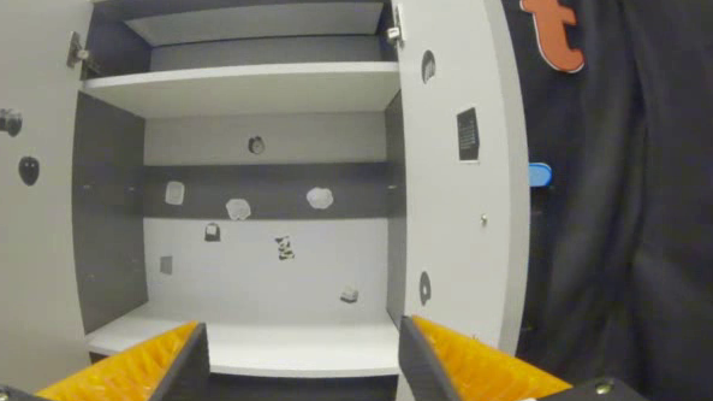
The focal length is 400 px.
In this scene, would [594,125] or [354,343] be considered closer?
[354,343]

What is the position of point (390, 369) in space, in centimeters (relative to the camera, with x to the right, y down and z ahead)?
(5.6, 27.8, 51.4)

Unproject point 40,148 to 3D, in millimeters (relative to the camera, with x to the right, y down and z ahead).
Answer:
(-384, -63, 352)

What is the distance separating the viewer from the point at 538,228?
0.916m

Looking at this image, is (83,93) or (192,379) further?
(83,93)

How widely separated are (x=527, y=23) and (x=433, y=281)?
882 millimetres

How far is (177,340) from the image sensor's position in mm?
128

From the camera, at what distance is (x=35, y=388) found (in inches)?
11.58

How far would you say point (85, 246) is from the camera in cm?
47.4

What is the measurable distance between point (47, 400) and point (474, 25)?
1.035ft

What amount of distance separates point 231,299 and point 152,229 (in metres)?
0.236

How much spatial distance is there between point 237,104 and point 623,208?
105.3cm

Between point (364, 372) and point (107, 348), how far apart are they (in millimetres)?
380

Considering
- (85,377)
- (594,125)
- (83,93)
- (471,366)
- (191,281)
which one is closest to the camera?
(85,377)

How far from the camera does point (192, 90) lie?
0.525 metres

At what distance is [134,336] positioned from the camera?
0.516 metres

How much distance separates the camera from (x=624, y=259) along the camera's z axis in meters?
0.943

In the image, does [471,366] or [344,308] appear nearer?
[471,366]

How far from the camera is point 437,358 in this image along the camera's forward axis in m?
0.121

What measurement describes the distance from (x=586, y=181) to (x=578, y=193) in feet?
0.142

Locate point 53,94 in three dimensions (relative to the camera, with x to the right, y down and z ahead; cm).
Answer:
(-38.9, -14.9, 36.8)

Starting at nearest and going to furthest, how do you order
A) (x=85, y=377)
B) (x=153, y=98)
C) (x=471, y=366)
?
(x=85, y=377) → (x=471, y=366) → (x=153, y=98)

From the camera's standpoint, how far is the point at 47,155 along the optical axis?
37.0 centimetres
